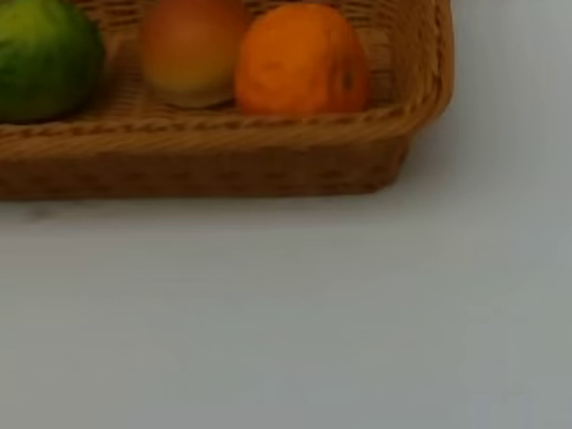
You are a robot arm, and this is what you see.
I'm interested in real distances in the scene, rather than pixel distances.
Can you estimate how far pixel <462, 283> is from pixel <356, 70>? 12.9 centimetres.
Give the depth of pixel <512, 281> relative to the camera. 51.9 centimetres.
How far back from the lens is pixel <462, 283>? 52.1 centimetres.
